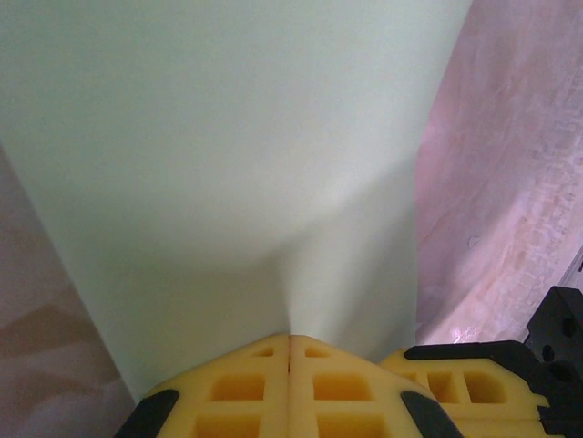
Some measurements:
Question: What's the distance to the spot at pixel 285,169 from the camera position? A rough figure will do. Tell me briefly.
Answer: The z-distance from the camera to the spot at pixel 285,169 is 8 cm.

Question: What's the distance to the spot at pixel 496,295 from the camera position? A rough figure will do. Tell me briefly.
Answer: The z-distance from the camera to the spot at pixel 496,295 is 24 cm.

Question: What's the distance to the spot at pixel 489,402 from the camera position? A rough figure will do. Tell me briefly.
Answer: The z-distance from the camera to the spot at pixel 489,402 is 11 cm.

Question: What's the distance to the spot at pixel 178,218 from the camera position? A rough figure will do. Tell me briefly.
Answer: The z-distance from the camera to the spot at pixel 178,218 is 6 cm.

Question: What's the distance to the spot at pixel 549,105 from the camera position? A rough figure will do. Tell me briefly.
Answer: The z-distance from the camera to the spot at pixel 549,105 is 20 cm.

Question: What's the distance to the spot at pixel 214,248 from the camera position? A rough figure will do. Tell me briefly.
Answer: The z-distance from the camera to the spot at pixel 214,248 is 7 cm.

